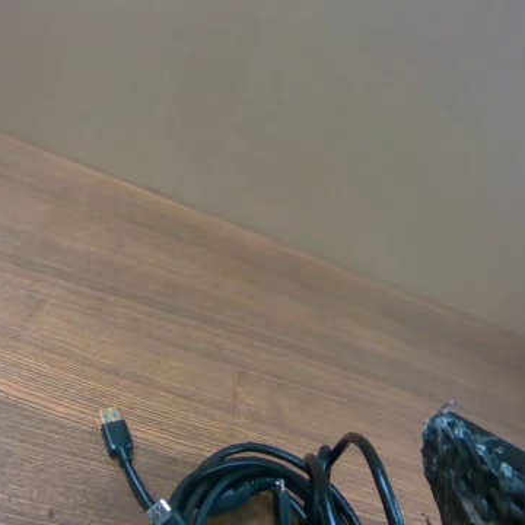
Question: Is the plug at [114, 430] still farther away than 6.7 cm along the line the tool tip is pointing?
[A] Yes
[B] No
Answer: A

Question: Left/right offset of the plug at [114, 430] with respect to the end effector?
[A] right by 5.5 cm
[B] left by 5.5 cm
Answer: B

